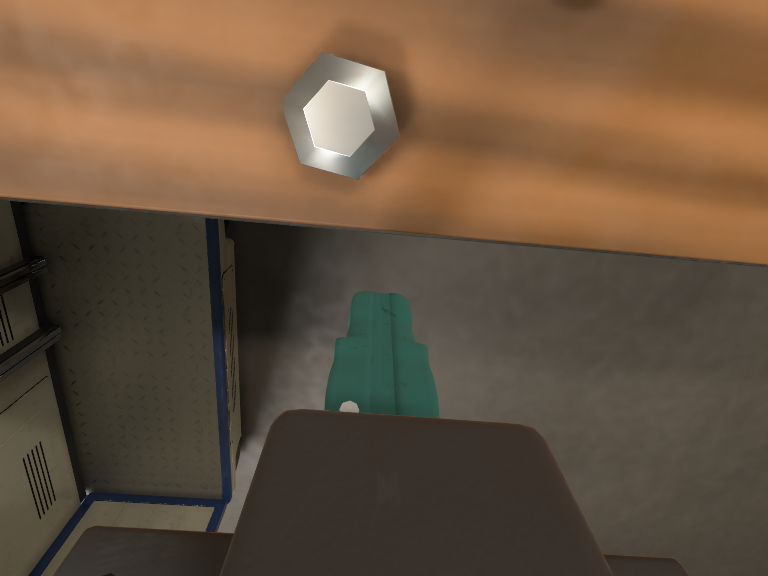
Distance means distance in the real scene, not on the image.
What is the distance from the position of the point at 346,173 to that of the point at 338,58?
0.036 meters

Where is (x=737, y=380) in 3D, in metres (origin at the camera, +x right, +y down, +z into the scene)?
(0.931, 0.244, 1.147)

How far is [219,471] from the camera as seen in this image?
3.375 feet

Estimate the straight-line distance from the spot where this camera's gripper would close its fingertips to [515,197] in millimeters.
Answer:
70

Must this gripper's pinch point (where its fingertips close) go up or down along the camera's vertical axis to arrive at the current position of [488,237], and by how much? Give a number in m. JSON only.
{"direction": "up", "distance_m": 0.030}

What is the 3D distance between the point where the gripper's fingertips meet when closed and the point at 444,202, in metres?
0.050

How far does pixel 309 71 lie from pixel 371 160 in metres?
0.034

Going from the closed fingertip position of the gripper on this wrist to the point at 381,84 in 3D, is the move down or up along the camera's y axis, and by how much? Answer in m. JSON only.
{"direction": "up", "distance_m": 0.076}

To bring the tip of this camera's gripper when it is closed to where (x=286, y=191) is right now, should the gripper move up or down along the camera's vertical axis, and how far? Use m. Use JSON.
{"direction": "up", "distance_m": 0.047}

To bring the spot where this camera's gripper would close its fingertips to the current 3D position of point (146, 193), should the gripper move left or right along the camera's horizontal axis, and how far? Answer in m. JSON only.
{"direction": "left", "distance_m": 0.090}

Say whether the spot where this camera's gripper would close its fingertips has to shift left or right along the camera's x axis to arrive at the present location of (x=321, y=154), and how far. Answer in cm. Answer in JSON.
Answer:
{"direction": "left", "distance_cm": 1.9}

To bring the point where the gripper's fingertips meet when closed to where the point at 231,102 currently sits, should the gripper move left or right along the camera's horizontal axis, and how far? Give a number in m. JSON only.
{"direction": "left", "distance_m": 0.053}

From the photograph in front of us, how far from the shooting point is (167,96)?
155 mm

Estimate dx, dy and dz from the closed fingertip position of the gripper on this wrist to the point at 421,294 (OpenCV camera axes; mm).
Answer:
(91, 6, 869)

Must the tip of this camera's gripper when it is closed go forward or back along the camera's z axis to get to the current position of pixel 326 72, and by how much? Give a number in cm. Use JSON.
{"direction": "back", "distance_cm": 3.1}

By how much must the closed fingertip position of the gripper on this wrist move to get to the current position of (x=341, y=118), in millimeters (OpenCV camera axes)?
(-12, -64, -27)

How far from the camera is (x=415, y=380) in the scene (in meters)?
0.112

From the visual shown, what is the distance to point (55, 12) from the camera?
0.144 m

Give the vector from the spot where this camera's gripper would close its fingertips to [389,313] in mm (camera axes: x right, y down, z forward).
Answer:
(4, -1, -20)

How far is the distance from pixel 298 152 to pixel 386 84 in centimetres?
3.7
